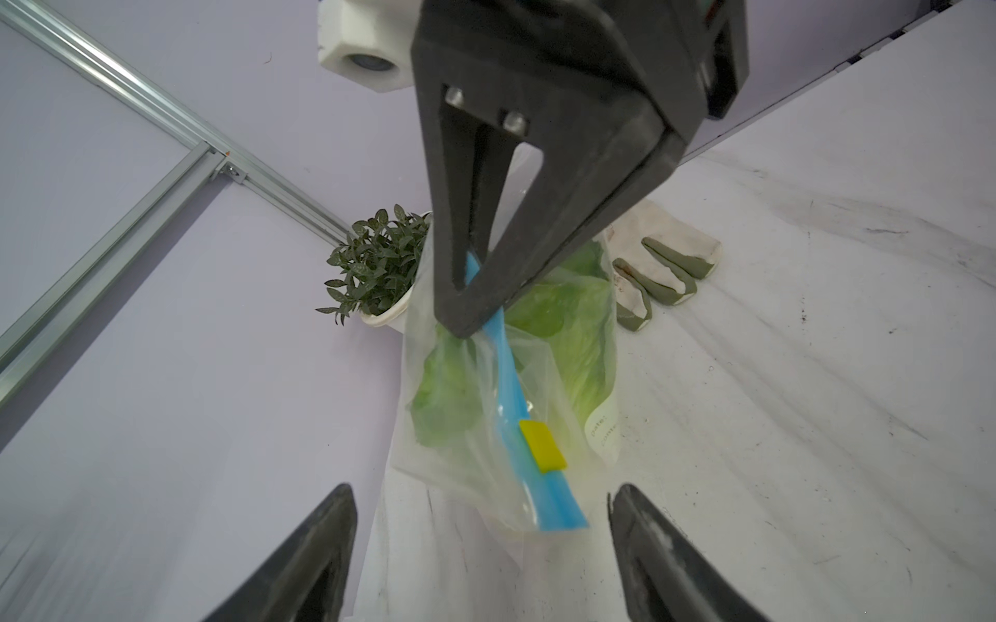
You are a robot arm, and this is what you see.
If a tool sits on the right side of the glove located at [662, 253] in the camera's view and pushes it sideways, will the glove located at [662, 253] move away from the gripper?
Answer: No.
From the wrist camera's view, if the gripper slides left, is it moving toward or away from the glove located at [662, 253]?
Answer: Away from.
